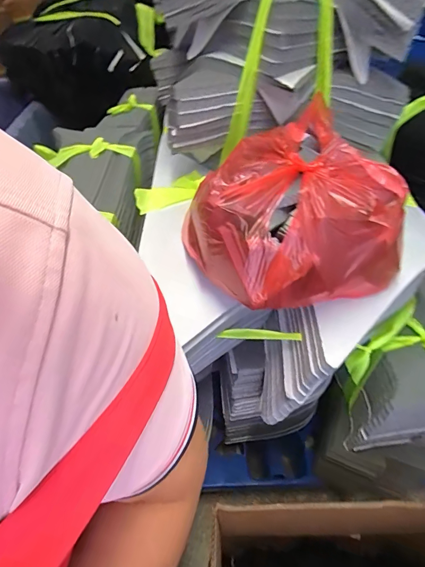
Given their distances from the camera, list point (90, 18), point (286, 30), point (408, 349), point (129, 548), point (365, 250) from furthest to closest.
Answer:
point (90, 18) → point (408, 349) → point (286, 30) → point (365, 250) → point (129, 548)

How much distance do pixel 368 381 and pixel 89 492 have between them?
0.665 m

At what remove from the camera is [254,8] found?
1.739ft

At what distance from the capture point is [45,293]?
12.2 cm

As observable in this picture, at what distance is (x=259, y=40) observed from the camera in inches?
21.22

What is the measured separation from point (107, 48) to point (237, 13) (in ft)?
2.005

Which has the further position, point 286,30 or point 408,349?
point 408,349

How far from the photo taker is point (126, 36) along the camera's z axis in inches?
39.45

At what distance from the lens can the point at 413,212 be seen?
611mm

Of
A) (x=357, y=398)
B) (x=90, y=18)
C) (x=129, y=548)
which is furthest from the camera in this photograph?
(x=90, y=18)

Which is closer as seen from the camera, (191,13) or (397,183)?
(397,183)

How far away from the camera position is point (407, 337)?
26.81 inches

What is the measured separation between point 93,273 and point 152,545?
0.228 m

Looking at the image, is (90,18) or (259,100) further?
(90,18)

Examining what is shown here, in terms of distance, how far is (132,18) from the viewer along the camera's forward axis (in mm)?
1061

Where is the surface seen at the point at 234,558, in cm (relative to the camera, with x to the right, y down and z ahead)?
(5.2, 66.7, 87.3)

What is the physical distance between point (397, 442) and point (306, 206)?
590mm

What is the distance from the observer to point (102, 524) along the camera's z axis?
0.860ft

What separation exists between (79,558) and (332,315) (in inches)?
15.48

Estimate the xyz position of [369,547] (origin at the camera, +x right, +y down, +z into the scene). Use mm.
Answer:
(347, 583, 804)

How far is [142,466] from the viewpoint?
0.720 feet

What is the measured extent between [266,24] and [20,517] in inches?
25.24

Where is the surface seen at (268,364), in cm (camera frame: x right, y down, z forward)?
(10.3, 15.0, 66.1)
